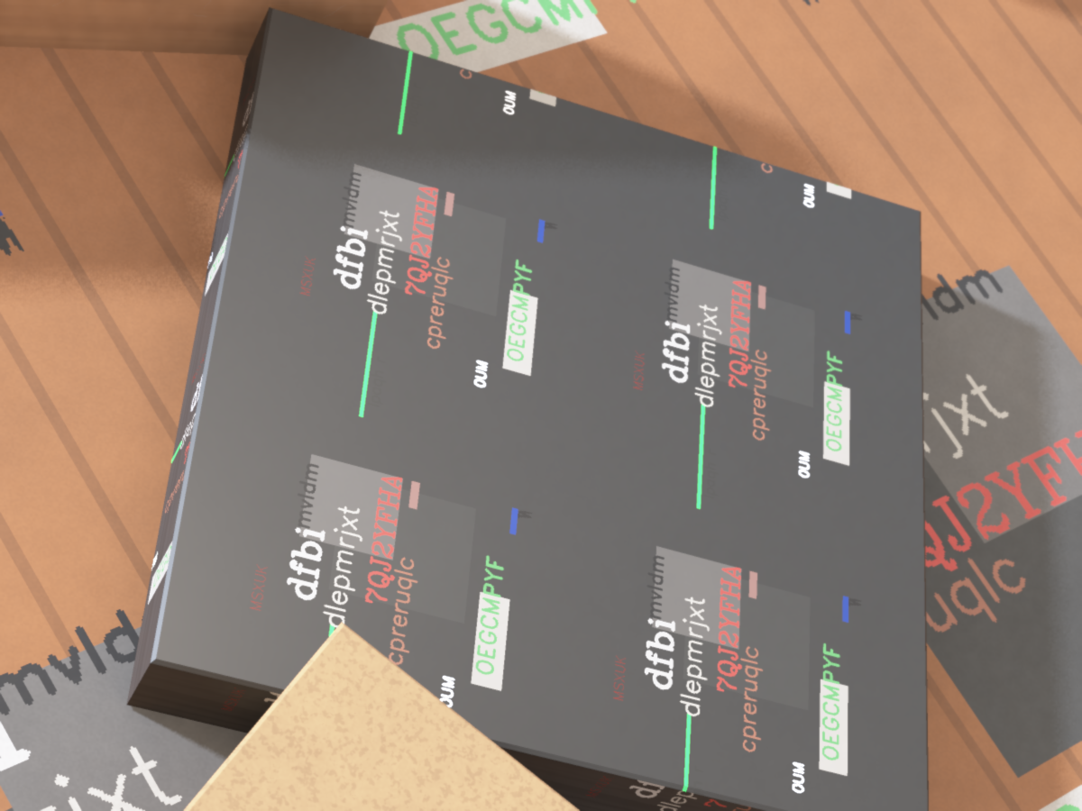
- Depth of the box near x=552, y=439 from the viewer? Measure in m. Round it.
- about 0.56 meters
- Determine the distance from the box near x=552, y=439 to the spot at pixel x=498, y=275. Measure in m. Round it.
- about 0.04 meters
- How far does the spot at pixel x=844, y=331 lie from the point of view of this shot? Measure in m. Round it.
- about 0.61 meters
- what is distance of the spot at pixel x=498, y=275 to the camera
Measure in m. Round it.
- about 0.58 meters
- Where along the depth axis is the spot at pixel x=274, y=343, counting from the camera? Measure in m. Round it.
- about 0.55 meters
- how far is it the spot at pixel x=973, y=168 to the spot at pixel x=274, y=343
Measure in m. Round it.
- about 0.23 meters
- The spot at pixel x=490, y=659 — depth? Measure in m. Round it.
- about 0.53 meters
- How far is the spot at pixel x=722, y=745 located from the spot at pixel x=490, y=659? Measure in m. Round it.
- about 0.05 meters
